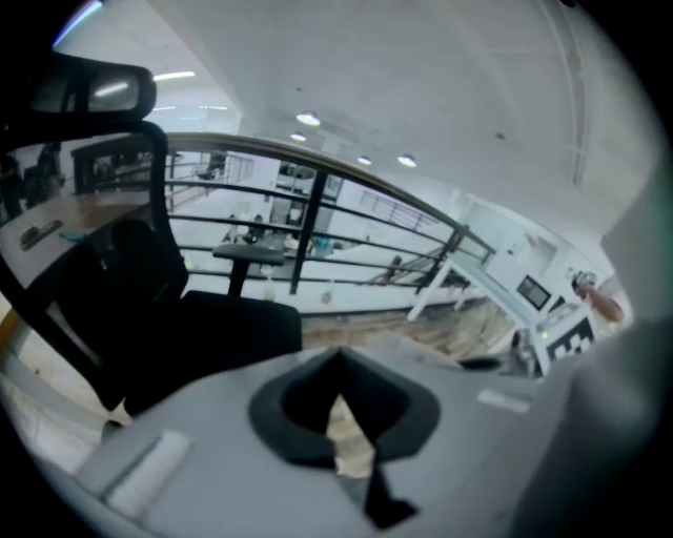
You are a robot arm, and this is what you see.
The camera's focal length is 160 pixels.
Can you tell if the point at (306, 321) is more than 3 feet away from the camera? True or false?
true
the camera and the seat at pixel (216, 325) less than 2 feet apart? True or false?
true
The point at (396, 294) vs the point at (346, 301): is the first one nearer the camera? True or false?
false
